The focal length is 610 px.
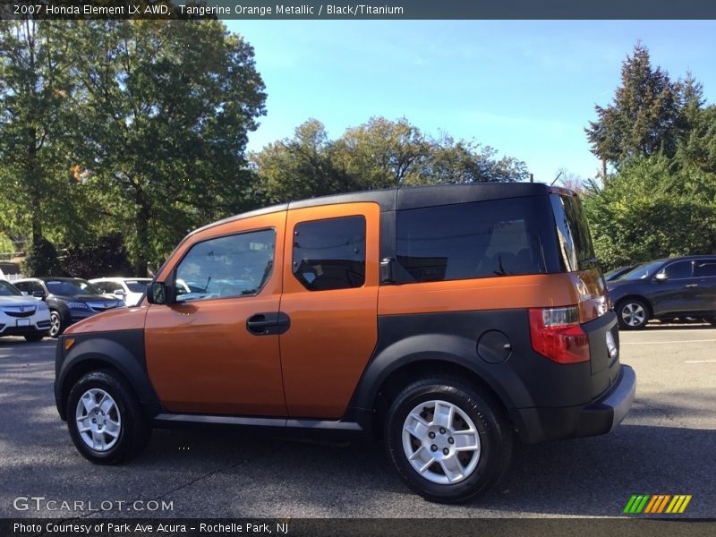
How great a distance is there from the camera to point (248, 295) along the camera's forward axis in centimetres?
443

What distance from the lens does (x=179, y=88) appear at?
83.7 feet

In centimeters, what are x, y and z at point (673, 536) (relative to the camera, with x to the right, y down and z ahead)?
(170, 145, 328)

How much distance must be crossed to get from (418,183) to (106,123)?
20432 millimetres

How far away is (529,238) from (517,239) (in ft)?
0.23

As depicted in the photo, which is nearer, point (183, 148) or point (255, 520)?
point (255, 520)

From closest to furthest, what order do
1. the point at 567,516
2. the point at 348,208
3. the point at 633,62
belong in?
the point at 567,516 < the point at 348,208 < the point at 633,62

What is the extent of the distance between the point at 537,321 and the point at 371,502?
1546 mm

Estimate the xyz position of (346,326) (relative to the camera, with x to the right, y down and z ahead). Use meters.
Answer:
(-0.07, 0.38, 3.99)

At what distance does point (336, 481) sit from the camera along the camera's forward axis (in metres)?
4.27

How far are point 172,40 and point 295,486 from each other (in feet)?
85.7

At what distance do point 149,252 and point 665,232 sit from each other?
69.2ft

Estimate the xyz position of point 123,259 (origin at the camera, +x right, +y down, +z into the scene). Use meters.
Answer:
(-13.60, -0.55, 35.34)

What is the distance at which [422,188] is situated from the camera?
4.10 metres

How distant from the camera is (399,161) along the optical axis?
42.7 meters

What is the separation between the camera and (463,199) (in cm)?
395

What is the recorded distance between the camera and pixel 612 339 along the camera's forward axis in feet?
13.9

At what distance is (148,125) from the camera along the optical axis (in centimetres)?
2492

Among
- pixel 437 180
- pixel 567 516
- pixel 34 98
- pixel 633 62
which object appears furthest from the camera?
pixel 437 180

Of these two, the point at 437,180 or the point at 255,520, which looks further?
the point at 437,180

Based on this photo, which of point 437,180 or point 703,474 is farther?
point 437,180

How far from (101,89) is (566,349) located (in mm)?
26859

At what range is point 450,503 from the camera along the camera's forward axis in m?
3.74
